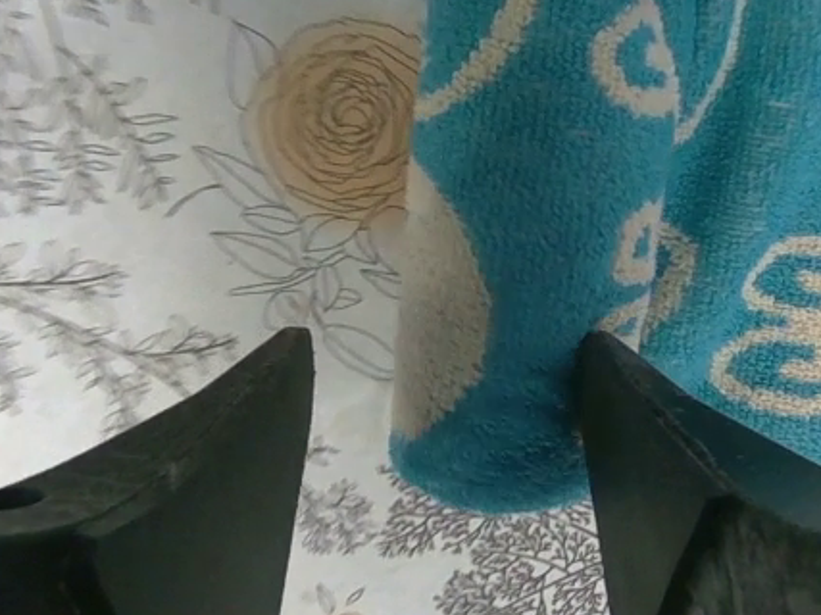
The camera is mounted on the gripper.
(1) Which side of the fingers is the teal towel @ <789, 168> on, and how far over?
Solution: 6.7 cm right
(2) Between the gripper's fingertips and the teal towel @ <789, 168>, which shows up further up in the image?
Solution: the teal towel @ <789, 168>
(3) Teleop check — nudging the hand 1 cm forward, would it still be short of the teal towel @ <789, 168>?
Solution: yes
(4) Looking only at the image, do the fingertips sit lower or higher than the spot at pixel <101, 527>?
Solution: higher
